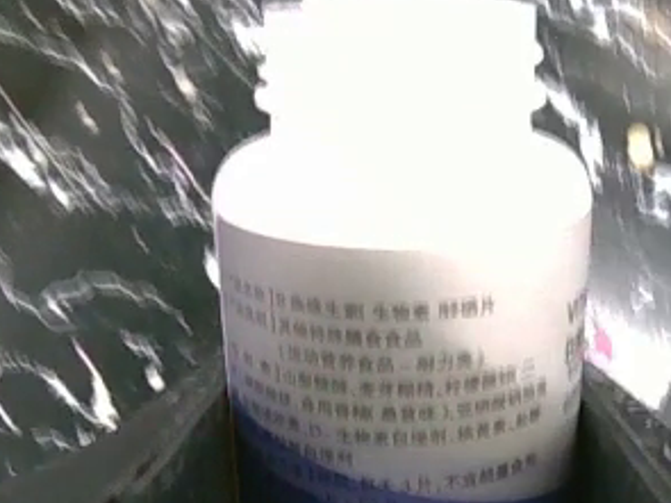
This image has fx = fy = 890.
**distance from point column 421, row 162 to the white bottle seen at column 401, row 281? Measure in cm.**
1.3 cm

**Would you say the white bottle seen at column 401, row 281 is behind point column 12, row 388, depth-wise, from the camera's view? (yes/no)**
no

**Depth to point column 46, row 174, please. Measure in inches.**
16.7 in

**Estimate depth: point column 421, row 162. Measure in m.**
0.099 m

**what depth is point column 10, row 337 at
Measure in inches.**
16.3 in

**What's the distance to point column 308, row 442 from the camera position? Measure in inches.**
4.3 in

